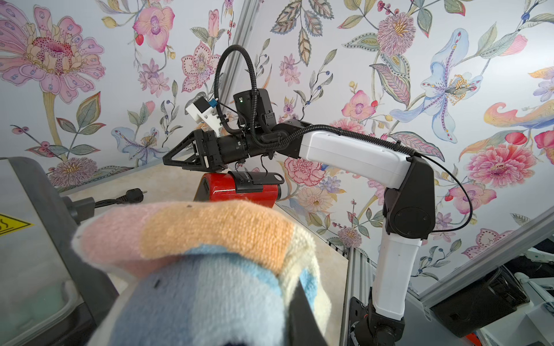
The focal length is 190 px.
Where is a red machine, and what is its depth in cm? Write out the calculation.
Location: (254, 186)
Opposite edges: (199, 183), (280, 191)
Apparent size = √((280 - 199)² + (191 - 183)²) = 81 px
Physical size ≈ 19.4 cm
Depth = focal length · physical size / apparent size = 190 · 19.4 / 81 = 45.5 cm
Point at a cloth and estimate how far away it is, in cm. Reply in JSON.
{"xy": [228, 261], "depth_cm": 7.4}
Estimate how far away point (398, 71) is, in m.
0.559
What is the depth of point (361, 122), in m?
0.637
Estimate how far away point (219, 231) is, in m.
0.076
